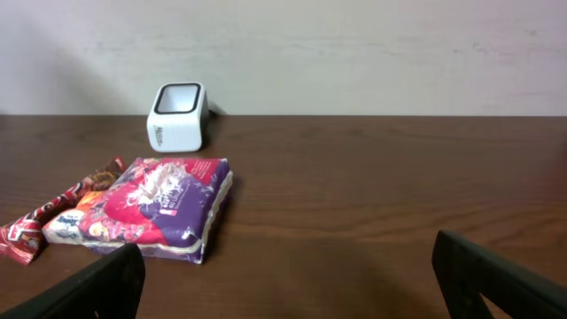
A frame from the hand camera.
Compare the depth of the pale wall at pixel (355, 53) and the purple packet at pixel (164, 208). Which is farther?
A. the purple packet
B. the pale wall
B. the pale wall

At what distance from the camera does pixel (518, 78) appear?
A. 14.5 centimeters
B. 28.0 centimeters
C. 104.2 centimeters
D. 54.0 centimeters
D. 54.0 centimeters

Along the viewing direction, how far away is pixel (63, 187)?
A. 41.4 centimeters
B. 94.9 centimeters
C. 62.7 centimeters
A. 41.4 centimeters

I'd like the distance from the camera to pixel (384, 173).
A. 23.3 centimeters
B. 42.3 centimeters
B. 42.3 centimeters

